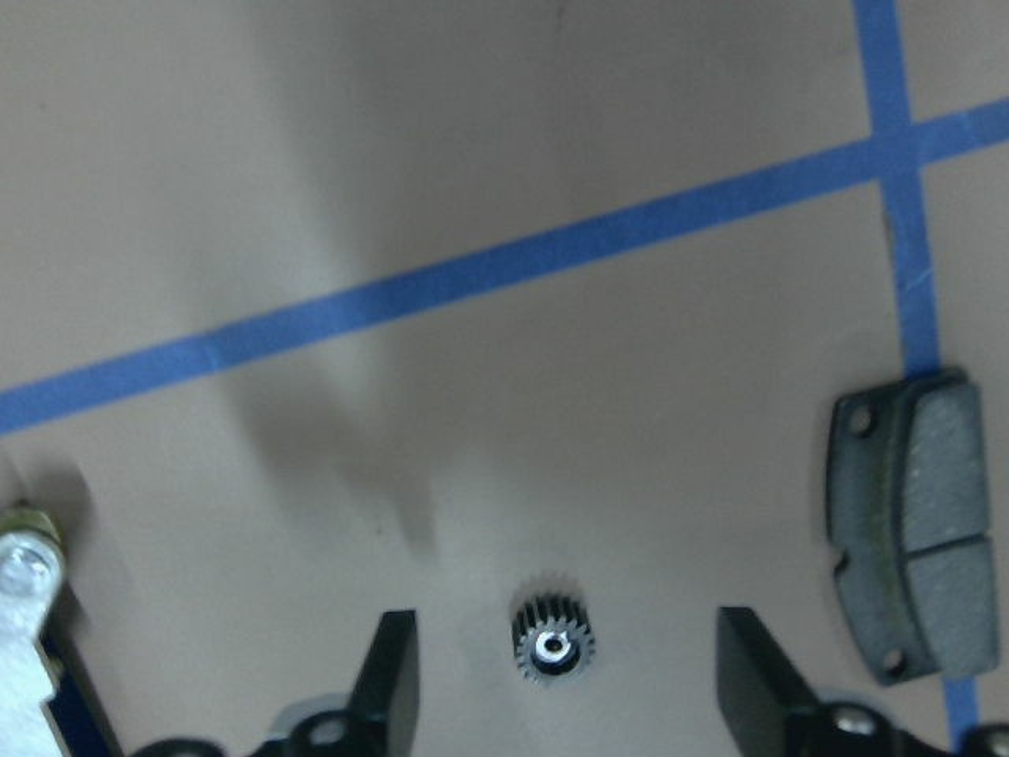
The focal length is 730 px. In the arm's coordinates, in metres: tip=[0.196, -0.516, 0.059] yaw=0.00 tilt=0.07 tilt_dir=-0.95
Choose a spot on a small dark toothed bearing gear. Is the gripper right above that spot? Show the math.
Small dark toothed bearing gear: at (552, 631)
Where the gripper would land: (545, 549)
Gap right in the image ≈ 0.001 m
Gap up in the image ≈ -0.023 m
Image right, in the arm's axes = (cos(yaw), sin(yaw)) = (cos(0.00), sin(0.00)) = (1.000, 0.000)
Image up, in the arm's axes = (-sin(yaw), cos(yaw)) = (0.000, 1.000)
Move = gap right × image right + gap up × image up = 0.001 × (1.000, 0.000) + (-0.023) × (0.000, 1.000) = (0.001, -0.023) m
Target = tip + move = (0.196, -0.516) + (0.001, -0.023) = (0.197, -0.539) m
Distance to move = √(0.001² + (-0.023)²) = 0.023 m
Lined up (within 0.02 m)? 0.023 ≥ 0.02, so no
